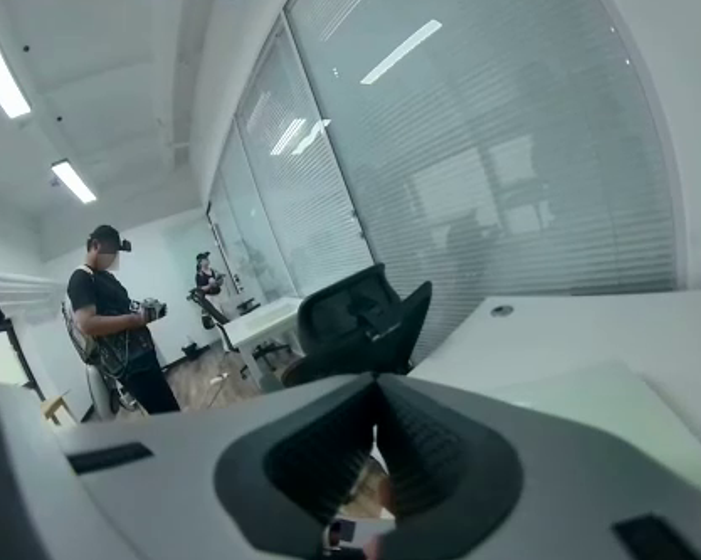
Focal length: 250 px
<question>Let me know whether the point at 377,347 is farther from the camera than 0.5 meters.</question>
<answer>Yes</answer>
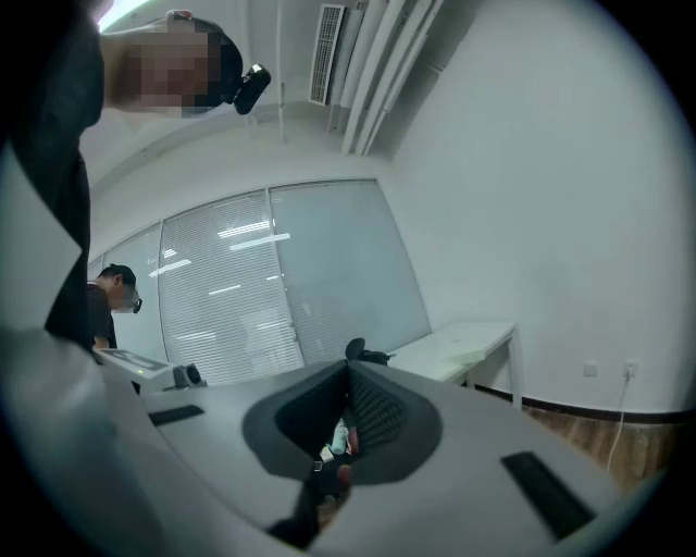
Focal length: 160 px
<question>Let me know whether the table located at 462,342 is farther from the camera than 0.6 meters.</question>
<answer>Yes</answer>
